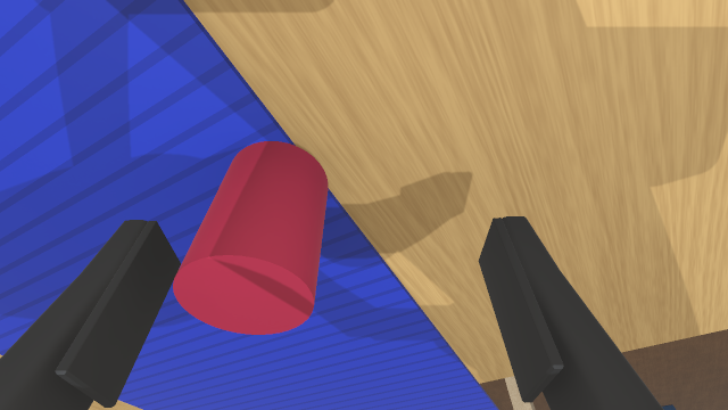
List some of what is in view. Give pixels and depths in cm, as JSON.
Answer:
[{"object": "cylinder", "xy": [258, 244], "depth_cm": 7.4}]

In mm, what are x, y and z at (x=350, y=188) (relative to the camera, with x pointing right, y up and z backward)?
(-4, 6, -119)

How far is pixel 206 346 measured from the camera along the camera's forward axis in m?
0.187

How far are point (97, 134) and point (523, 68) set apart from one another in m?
0.122

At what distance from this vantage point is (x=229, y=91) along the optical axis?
3.71 inches

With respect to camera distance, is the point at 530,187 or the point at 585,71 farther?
the point at 530,187

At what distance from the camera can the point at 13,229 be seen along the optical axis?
129 mm

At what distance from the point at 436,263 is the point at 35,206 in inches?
5.79

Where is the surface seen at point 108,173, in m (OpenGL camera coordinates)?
(-0.081, 0.010, -0.112)

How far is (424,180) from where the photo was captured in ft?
0.383

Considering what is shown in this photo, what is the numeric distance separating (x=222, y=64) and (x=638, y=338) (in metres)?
0.232

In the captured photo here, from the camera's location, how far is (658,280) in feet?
0.502

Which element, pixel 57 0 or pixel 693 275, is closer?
pixel 57 0

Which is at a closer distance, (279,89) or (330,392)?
(279,89)

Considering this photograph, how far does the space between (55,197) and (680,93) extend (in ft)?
0.640

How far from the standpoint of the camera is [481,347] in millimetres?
193

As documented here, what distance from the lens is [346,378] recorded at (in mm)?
214

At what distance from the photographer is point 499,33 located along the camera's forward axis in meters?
0.087
